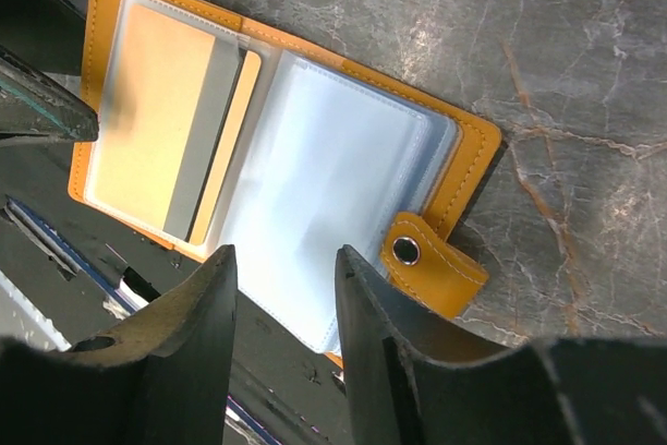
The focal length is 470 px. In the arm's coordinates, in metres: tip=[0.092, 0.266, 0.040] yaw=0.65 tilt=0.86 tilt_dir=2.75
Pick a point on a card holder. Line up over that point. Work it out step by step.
Card holder: pixel (441, 278)
Spot straight below the gripper: (322, 237)
Gap right in the image ~ 0.044 m
Gap up in the image ~ -0.006 m
Image right, in the arm's axes = (cos(yaw), sin(yaw)) = (cos(0.65), sin(0.65)) = (0.796, 0.605)
Image up, in the arm's axes = (-sin(yaw), cos(yaw)) = (-0.605, 0.796)
Move = gap right * image right + gap up * image up = 0.044 * (0.796, 0.605) + (-0.006) * (-0.605, 0.796) = (0.039, 0.022) m
New position = tip + move = (0.092, 0.266) + (0.039, 0.022) = (0.131, 0.288) m
Distance to move = sqrt(0.039**2 + 0.022**2) = 0.045 m
Lined up to begin with (within 0.02 m)? 0.045 >= 0.02, so no
